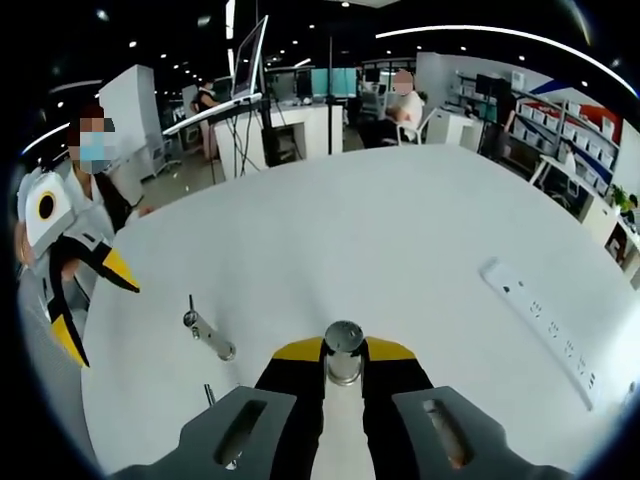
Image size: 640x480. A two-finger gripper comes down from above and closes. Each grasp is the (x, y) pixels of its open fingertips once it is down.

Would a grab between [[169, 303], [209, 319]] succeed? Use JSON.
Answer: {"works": false, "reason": "finger_hits_object"}

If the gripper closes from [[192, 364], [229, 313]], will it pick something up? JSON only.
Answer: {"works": true}

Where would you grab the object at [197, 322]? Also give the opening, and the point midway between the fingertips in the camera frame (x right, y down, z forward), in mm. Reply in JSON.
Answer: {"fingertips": [[196, 374], [224, 305]], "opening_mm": 63, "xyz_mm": [-93, 71, 131]}

